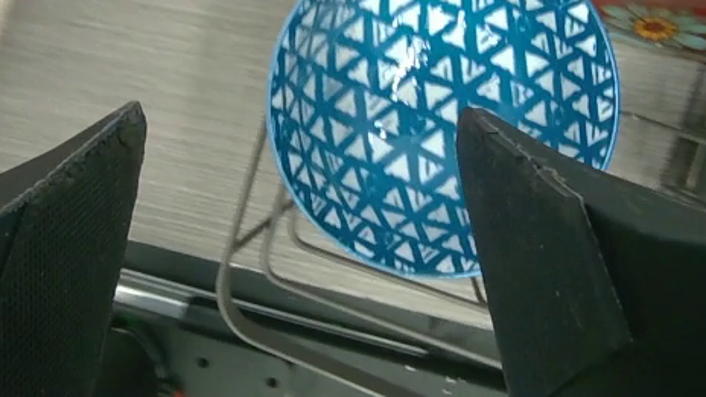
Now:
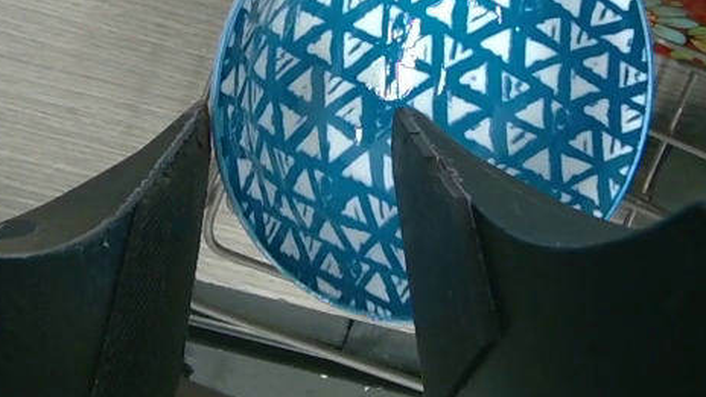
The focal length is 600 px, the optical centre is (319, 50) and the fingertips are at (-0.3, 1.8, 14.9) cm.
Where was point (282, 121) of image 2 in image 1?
[331, 131]
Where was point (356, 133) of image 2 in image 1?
[394, 139]
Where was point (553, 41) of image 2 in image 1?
[544, 53]
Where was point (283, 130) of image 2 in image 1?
[333, 138]
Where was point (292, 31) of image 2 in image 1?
[334, 62]
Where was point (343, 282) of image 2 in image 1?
[376, 246]
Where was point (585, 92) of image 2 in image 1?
[571, 91]
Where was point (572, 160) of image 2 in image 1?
[566, 147]
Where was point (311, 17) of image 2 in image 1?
[348, 51]
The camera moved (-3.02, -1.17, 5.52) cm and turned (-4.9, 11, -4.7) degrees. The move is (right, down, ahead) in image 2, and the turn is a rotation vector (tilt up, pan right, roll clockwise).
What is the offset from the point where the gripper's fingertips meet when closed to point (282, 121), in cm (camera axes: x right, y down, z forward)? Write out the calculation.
In image 1: (331, 131)
Lens distortion: small
With the camera's turn undone = (331, 131) rotated by (4.9, -11, 4.7) degrees = (211, 76)
Disparity in x = 211 − 282 = -71 px
Pixels from centre = 211 − 319 = -108 px
Depth = (focal length × move right − pixels from centre × move ahead) ÷ disparity = (600 × (-3.02) − (-108) × 5.52) ÷ (-71) = (-1812 − (-596.16)) ÷ (-71) = -1215.84 ÷ (-71) = 17.1 cm
Right of the camera = (x − centre x) × depth ÷ focal length = (282 − 319) × 17.1 ÷ 600 = -1.1 cm
Down from the camera = (y − centre y) × depth ÷ focal length = (121 − 50) × 17.1 ÷ 600 = 2.0 cm
Offset = (right, down, depth) − fingertips = (-1.1, 2.0, 17.1) − (-0.3, 1.8, 14.9) = (-0.8, 0.2, 2.2) cm
Would closing now pinch that exact spot? maybe
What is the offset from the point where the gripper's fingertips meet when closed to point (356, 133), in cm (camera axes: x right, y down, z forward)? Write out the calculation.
In image 1: (394, 139)
Lens distortion: small
With the camera's turn undone = (394, 139) rotated by (4.9, -11, 4.7) degrees = (273, 88)
Disparity in x = 273 − 356 = -83 px
Pixels from centre = 273 − 319 = -46 px
Depth = (focal length × move right − pixels from centre × move ahead) ÷ disparity = (600 × (-3.02) − (-46) × 5.52) ÷ (-83) = (-1812 − (-253.92)) ÷ (-83) = -1558.08 ÷ (-83) = 18.8 cm
Right of the camera = (x − centre x) × depth ÷ focal length = (356 − 319) × 18.8 ÷ 600 = 1.2 cm
Down from the camera = (y − centre y) × depth ÷ focal length = (133 − 50) × 18.8 ÷ 600 = 2.6 cm
Offset = (right, down, depth) − fingertips = (1.2, 2.6, 18.8) − (-0.3, 1.8, 14.9) = (1.5, 0.8, 3.9) cm
Would closing now pinch that exact spot? no
